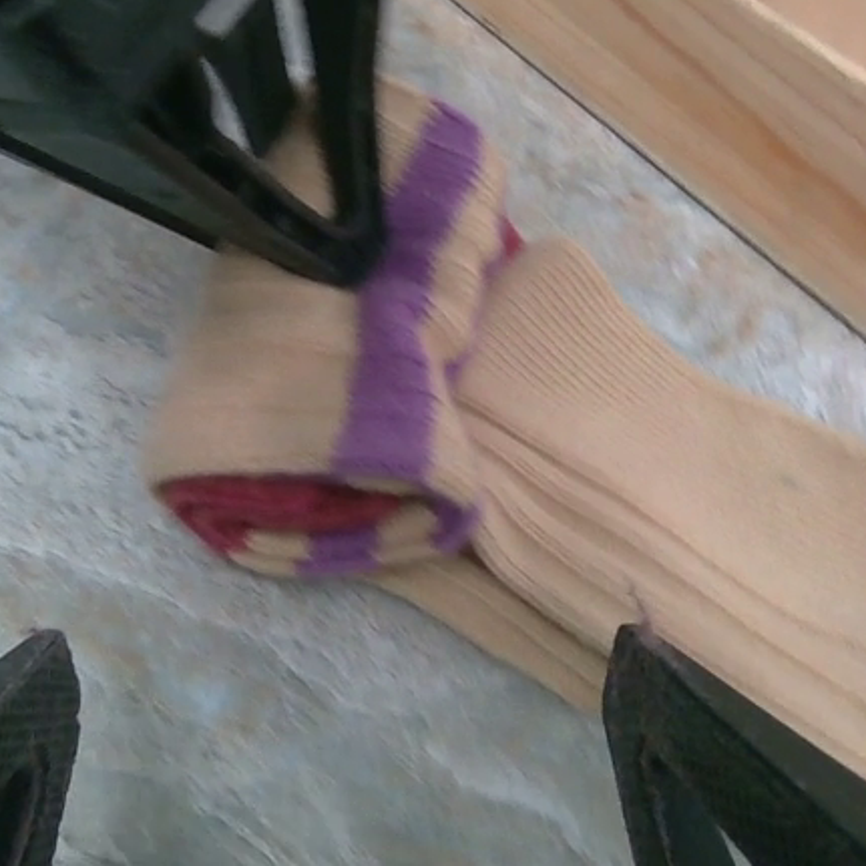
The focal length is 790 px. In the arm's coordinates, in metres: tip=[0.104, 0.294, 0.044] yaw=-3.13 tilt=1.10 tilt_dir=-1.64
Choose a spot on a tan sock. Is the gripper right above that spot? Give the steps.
Tan sock: at (660, 495)
Where the gripper would land: (303, 744)
Error right in the image ≈ 0.066 m
Error up in the image ≈ 0.043 m
Image right, in the arm's axes = (cos(yaw), sin(yaw)) = (cos(-3.13), sin(-3.13)) = (-1.000, -0.012)
Image up, in the arm's axes = (-sin(yaw), cos(yaw)) = (0.012, -1.000)
Move = error right × image right + error up × image up = 0.066 × (-1.000, -0.012) + 0.043 × (0.012, -1.000) = (-0.065, -0.044) m
Goal = tip + move = (0.104, 0.294) + (-0.065, -0.044) = (0.039, 0.250) m
Length of the move = √((-0.065)² + (-0.044)²) = 0.078 m
Lined up (within 0.02 m)? 0.078 ≥ 0.02, so no
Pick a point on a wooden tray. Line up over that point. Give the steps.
Wooden tray: at (766, 43)
Where the gripper would land: (303, 744)
Error right in the image ≈ 0.108 m
Error up in the image ≈ 0.156 m
Image right, in the arm's axes = (cos(yaw), sin(yaw)) = (cos(-3.13), sin(-3.13)) = (-1.000, -0.012)
Image up, in the arm's axes = (-sin(yaw), cos(yaw)) = (0.012, -1.000)
Move = error right × image right + error up × image up = 0.108 × (-1.000, -0.012) + 0.156 × (0.012, -1.000) = (-0.106, -0.157) m
Goal = tip + move = (0.104, 0.294) + (-0.106, -0.157) = (-0.002, 0.137) m
Length of the move = √((-0.106)² + (-0.157)²) = 0.189 m
Lined up before the move (within 0.02 m)? 0.189 ≥ 0.02, so no
